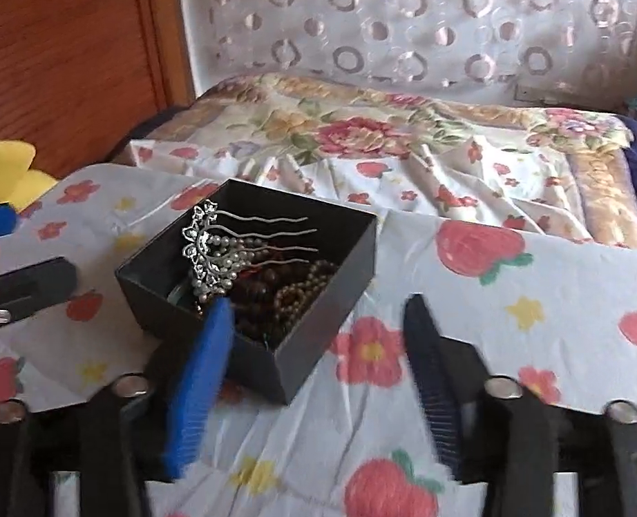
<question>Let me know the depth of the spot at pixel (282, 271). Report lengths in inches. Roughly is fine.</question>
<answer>12 in.</answer>
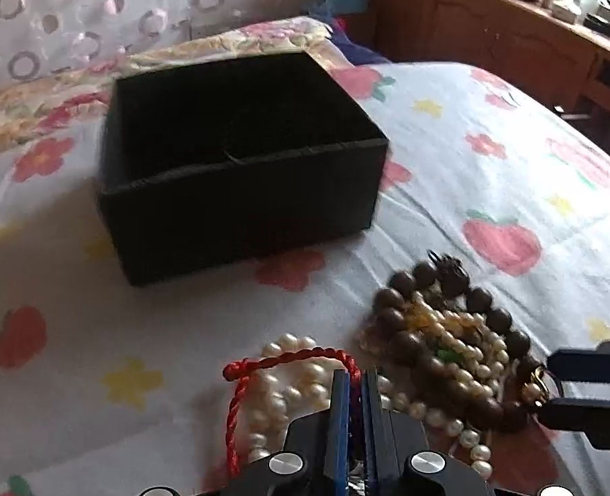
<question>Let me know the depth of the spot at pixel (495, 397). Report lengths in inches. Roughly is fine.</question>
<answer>6 in.</answer>
